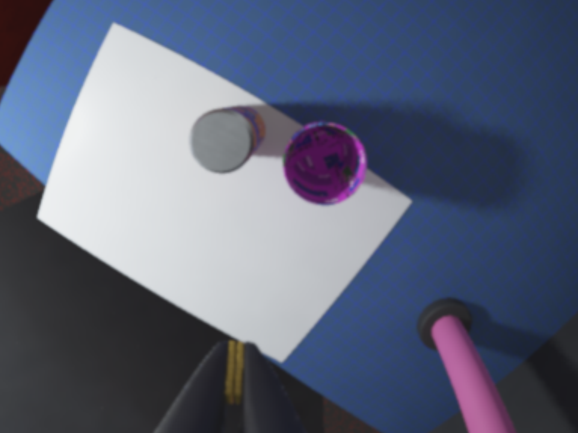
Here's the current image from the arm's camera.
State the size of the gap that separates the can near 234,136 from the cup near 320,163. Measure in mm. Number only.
29

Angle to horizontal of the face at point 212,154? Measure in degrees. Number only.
0

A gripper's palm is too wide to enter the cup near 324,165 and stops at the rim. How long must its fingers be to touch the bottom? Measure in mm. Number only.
100

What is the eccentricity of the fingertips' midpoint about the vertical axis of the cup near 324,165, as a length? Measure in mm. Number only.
42

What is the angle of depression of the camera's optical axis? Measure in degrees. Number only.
72

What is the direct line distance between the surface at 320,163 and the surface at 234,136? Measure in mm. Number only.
154

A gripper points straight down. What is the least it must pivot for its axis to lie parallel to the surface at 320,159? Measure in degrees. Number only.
90

